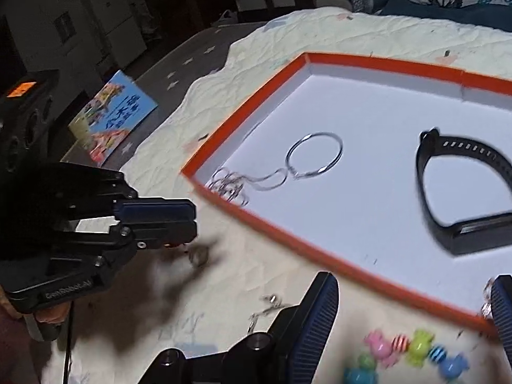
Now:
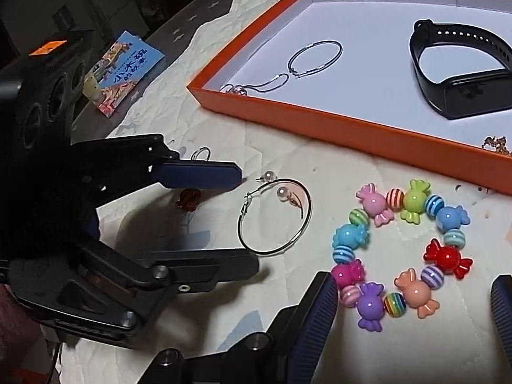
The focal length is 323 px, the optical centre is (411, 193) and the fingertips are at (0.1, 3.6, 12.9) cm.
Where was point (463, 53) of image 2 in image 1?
[468, 169]
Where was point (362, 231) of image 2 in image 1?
[370, 376]
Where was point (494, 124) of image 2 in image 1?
[498, 262]
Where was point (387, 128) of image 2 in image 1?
[392, 286]
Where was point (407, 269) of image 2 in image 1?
out of view
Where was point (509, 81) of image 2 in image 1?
out of view
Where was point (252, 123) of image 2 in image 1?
[250, 228]
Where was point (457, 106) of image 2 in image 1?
[462, 245]
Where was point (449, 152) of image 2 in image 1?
[455, 314]
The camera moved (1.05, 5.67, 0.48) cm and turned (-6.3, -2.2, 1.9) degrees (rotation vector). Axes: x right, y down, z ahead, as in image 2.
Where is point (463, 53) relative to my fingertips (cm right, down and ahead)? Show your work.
Match in image 1: (468, 169)
Lens distortion: too large to triangulate
Depth ≈ 21.3 cm
Right of the camera ≈ 3.7 cm
Down from the camera ≈ -9.9 cm
From the fingertips = (right, down, depth) − fingertips = (3.7, -9.9, 21.3) − (0.1, 3.6, 12.9) = (3.6, -13.5, 8.4) cm
Is that point where the fingertips would close? no
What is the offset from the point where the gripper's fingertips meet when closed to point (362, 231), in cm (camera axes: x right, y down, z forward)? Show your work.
Match in image 1: (370, 376)
Lens distortion: too large to triangulate
Depth ≈ 14.1 cm
Right of the camera = (x − centre x) × depth ÷ focal length = (362 − 411) × 14.1 ÷ 323 = -2.1 cm
Down from the camera = (y − centre y) × depth ÷ focal length = (231 − 193) × 14.1 ÷ 323 = 1.7 cm
From the fingertips = (right, down, depth) − fingertips = (-2.1, 1.7, 14.1) − (0.1, 3.6, 12.9) = (-2.2, -1.9, 1.2) cm
Is that point where the fingertips would close? no
